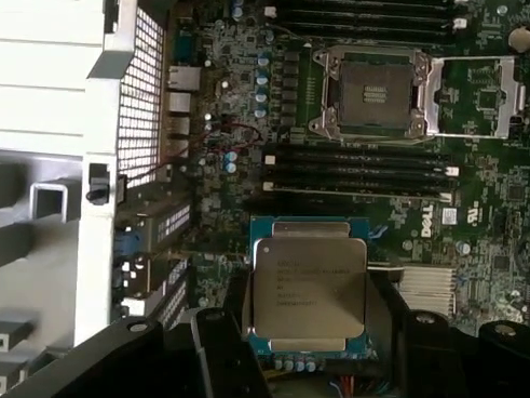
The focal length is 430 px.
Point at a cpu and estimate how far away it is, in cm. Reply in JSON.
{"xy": [310, 291], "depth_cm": 16.0}
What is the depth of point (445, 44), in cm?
34.3
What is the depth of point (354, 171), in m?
0.346
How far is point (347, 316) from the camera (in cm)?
16.0
